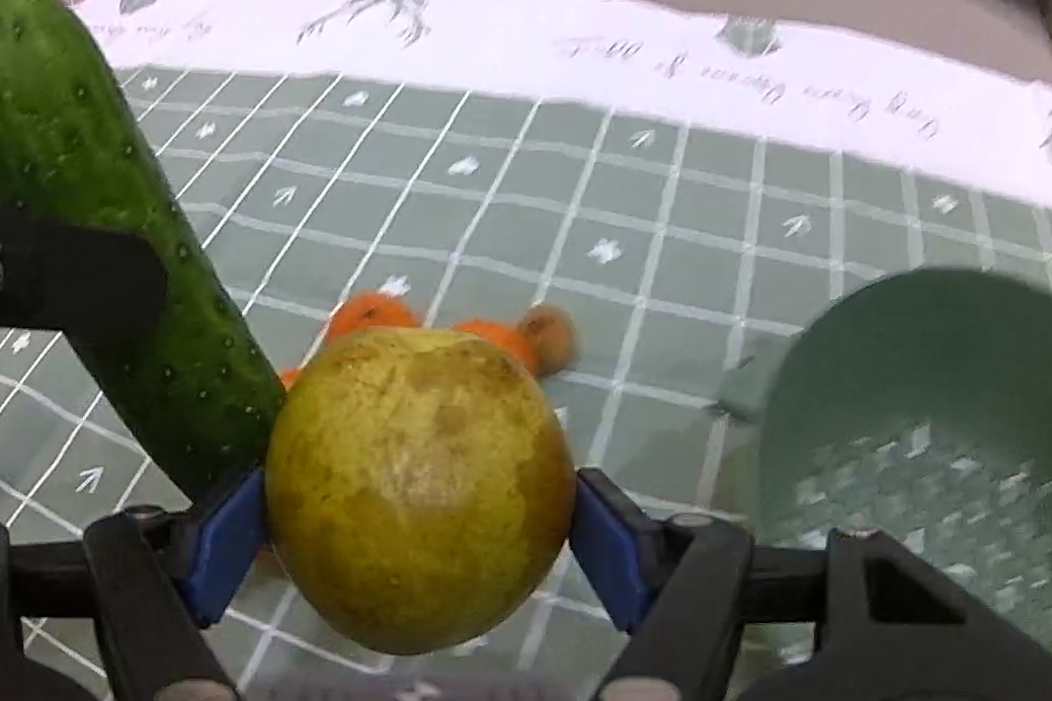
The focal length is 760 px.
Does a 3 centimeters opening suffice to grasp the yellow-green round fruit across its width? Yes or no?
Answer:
no
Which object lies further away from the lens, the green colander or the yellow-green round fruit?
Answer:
green colander
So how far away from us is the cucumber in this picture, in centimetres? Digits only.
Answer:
13
